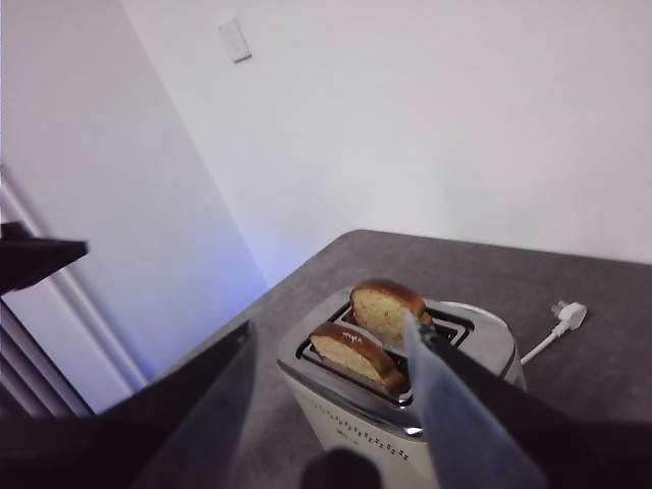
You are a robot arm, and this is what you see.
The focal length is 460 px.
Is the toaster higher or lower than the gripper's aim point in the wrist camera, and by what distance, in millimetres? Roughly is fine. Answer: 221 millimetres down
